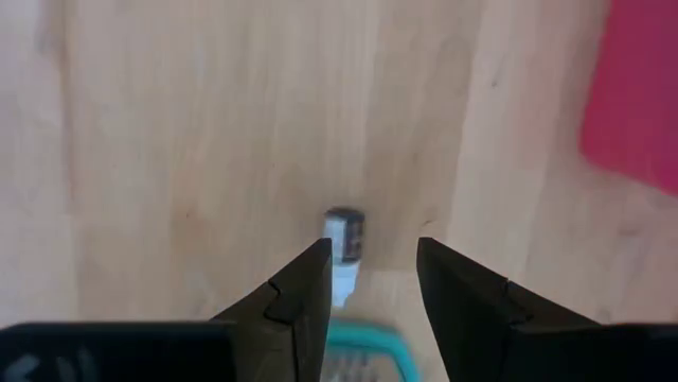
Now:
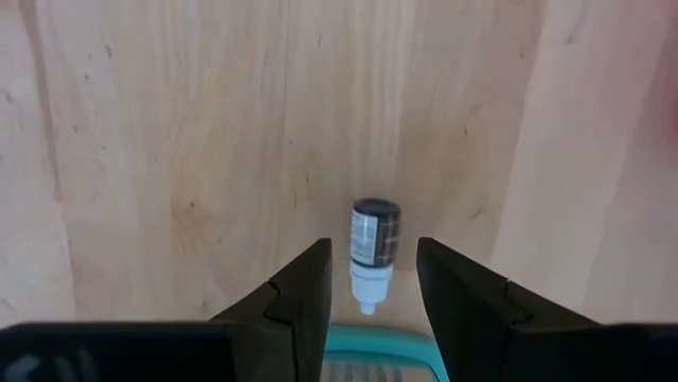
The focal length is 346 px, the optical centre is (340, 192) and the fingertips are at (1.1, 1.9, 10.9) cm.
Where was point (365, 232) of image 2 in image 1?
[334, 234]
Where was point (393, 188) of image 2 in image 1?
[360, 198]
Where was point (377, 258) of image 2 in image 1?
[345, 257]
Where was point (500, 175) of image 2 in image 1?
[446, 188]
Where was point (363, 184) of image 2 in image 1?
[335, 194]
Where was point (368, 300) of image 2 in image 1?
[339, 292]
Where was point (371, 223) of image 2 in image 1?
[339, 226]
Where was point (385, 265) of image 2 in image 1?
[351, 263]
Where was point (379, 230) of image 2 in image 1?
[346, 233]
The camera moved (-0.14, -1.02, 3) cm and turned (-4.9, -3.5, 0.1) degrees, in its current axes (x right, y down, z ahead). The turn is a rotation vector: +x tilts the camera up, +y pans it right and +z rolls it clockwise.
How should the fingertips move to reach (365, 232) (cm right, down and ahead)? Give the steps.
In image 1: (334, 234)
Lens distortion: small
Corrected for the turn = (334, 234) rotated by (4.9, 3.5, -0.1) degrees = (355, 204)
Parallax in y = 204 - 232 = -28 px
Pixels from centre = 204 - 192 = 12 px
Depth = (focal length * move down - pixels from centre * move ahead) / parallax = (346 * (-1.02) - 12 * 3) / (-28) = (-352.92 - 36) / (-28) = -388.92 / (-28) = 13.9 cm
Right of the camera = (x - centre x) * depth / focal length = (365 - 340) * 13.9 / 346 = 1.0 cm
Down from the camera = (y - centre y) * depth / focal length = (232 - 192) * 13.9 / 346 = 1.6 cm
Offset = (right, down, depth) - fingertips = (1.0, 1.6, 13.9) - (1.1, 1.9, 10.9) = (-0.1, -0.3, 3.0) cm
Between the fingers? no
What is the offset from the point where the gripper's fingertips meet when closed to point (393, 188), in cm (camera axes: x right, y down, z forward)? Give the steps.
In image 1: (360, 198)
Lens distortion: small
Corrected for the turn = (360, 198) rotated by (4.9, 3.5, -0.1) degrees = (381, 168)
Parallax in y = 168 - 188 = -20 px
Pixels from centre = 168 - 192 = -24 px
Depth = (focal length * move down - pixels from centre * move ahead) / parallax = (346 * (-1.02) - (-24) * 3) / (-20) = (-352.92 - (-72)) / (-20) = -280.92 / (-20) = 14.0 cm
Right of the camera = (x - centre x) * depth / focal length = (393 - 340) * 14.0 / 346 = 2.1 cm
Down from the camera = (y - centre y) * depth / focal length = (188 - 192) * 14.0 / 346 = -0.2 cm
Offset = (right, down, depth) - fingertips = (2.1, -0.2, 14.0) - (1.1, 1.9, 10.9) = (1.0, -2.1, 3.1) cm
Between the fingers? no
